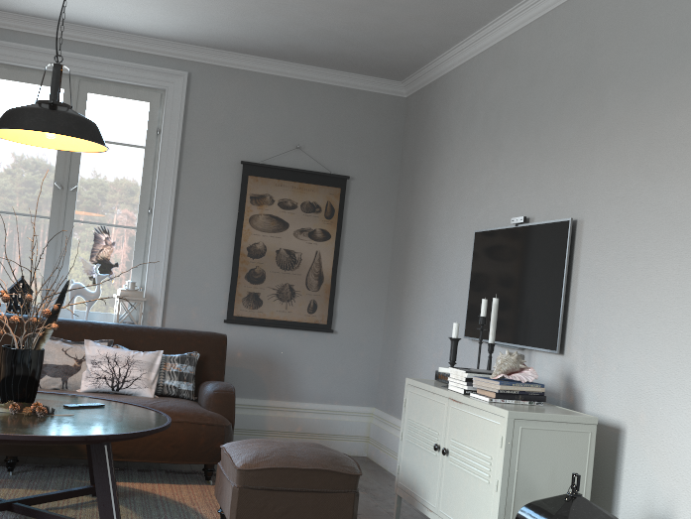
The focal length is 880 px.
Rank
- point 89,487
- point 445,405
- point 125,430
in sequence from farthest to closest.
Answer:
point 89,487, point 445,405, point 125,430

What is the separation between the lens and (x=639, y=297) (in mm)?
3409

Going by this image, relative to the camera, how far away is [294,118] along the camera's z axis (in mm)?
6313

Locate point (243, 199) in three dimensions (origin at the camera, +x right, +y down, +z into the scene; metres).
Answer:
(-0.71, -0.41, 6.16)

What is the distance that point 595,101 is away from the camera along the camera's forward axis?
3912 mm

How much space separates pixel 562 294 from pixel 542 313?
190 mm

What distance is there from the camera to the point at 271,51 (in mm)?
6005

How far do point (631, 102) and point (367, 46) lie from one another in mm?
2382

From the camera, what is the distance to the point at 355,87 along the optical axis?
643 cm

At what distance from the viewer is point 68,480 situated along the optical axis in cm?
459

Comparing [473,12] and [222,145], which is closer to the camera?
[473,12]

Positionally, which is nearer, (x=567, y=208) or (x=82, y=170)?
(x=567, y=208)

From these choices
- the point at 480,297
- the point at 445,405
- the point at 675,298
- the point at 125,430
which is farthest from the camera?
the point at 480,297

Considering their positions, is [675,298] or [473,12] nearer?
[675,298]

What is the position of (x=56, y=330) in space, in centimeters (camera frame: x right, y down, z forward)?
(-173, 43, 527)

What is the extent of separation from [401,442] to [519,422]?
1.16m

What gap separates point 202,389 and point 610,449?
2590mm

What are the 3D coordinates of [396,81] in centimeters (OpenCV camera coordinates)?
(37, -129, 643)

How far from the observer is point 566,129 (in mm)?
4138

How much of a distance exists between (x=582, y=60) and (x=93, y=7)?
3041 millimetres

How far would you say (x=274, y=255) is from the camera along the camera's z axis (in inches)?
244

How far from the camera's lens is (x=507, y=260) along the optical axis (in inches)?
177

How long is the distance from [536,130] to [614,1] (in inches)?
30.4
